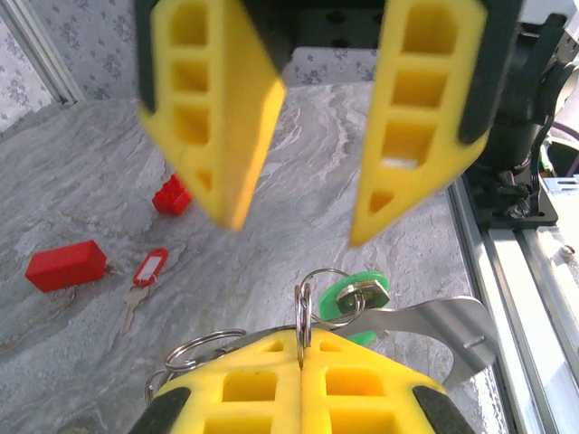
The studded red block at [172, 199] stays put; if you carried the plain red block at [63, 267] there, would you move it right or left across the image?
right
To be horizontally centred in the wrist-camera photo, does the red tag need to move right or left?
right
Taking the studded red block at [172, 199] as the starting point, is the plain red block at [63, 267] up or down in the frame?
down
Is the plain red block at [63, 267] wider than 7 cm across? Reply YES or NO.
NO
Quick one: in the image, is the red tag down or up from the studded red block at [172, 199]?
down
